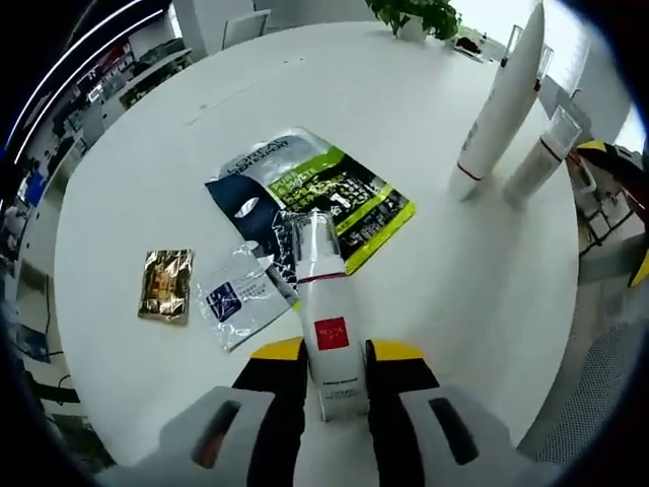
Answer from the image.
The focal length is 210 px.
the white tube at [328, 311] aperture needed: 2.7 cm
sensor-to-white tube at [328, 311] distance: 10.3 cm
